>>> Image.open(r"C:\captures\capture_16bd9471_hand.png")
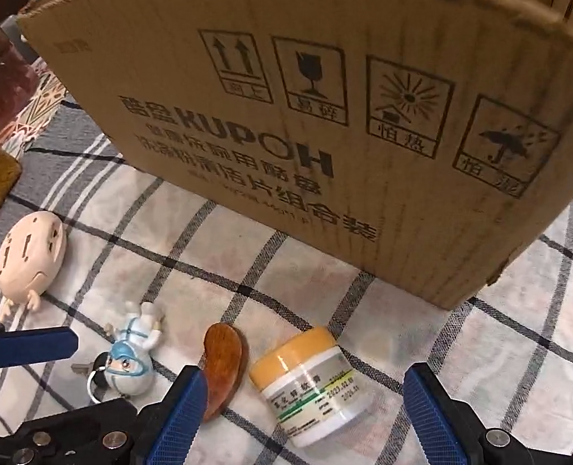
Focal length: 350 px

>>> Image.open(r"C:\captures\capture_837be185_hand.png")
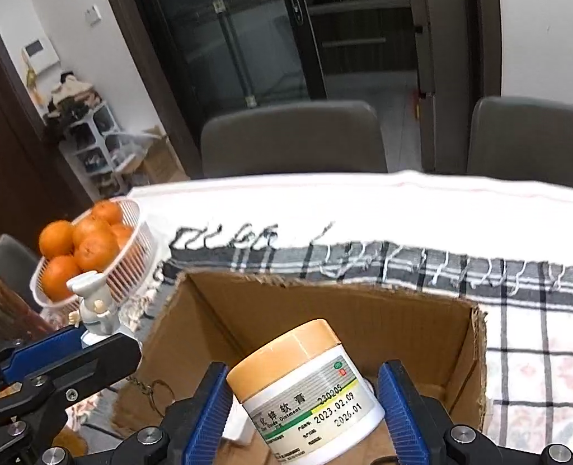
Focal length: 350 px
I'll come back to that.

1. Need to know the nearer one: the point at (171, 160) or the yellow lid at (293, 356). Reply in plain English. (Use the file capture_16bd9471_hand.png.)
In the depth comparison of the point at (171, 160) and the yellow lid at (293, 356), the closer one is the yellow lid at (293, 356).
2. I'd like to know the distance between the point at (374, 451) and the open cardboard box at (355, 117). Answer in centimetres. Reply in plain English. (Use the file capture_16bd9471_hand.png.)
Measured point to point, the point at (374, 451) and the open cardboard box at (355, 117) are 14.3 centimeters apart.
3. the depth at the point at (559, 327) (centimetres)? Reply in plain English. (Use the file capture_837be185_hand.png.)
The range from the camera to the point at (559, 327) is 28.9 centimeters.
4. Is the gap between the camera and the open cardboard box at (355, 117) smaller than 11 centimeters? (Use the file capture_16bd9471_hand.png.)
yes
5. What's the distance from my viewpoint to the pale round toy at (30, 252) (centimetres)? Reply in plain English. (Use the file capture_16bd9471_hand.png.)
The camera is separated from the pale round toy at (30, 252) by 18.5 centimeters.
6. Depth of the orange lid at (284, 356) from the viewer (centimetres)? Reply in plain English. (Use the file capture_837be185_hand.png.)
The distance between the lens and the orange lid at (284, 356) is 9.3 centimeters.
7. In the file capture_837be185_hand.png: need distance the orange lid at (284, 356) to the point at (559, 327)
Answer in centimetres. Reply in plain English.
Straight-line distance, the orange lid at (284, 356) to the point at (559, 327): 37.1 centimeters.
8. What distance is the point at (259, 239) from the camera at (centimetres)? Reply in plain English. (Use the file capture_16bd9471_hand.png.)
The point at (259, 239) is at a depth of 19.4 centimeters.
